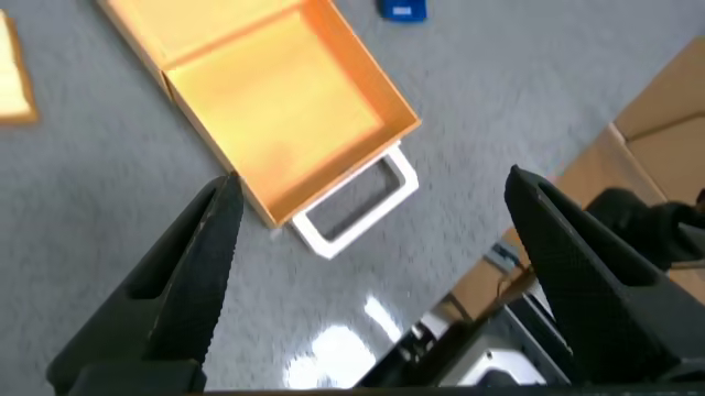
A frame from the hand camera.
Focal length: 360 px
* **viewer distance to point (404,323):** 39.8 centimetres.
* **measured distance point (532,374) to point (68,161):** 58.7 centimetres.
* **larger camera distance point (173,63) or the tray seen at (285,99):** The tray seen at (285,99).
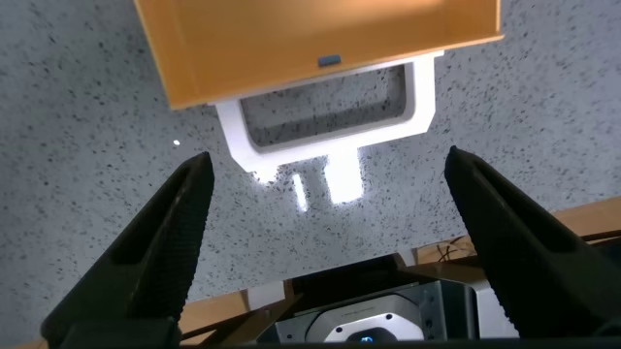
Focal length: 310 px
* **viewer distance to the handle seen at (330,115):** 24.6 centimetres.
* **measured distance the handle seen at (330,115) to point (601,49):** 22.8 centimetres.
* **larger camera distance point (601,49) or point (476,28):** Point (601,49).
